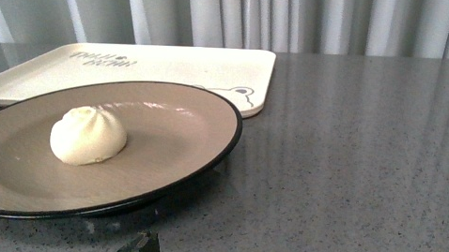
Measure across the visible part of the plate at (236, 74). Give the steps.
Physical size ≈ 38.4 cm
Edge pixels: (1, 72), (269, 84)
Size in pixels = sqrt((269 - 1)^2 + (84 - 72)^2) = 268 px
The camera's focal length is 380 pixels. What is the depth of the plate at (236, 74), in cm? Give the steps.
Distance = focal length * physical size / size in pixels = 380 * 38.4 / 268 = 54.4 cm
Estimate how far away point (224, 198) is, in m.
0.309
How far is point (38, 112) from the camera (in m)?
0.347
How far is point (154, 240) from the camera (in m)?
0.097
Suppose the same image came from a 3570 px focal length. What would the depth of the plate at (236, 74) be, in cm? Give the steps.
Distance = focal length * physical size / size in pixels = 3570 * 38.4 / 268 = 511.5 cm
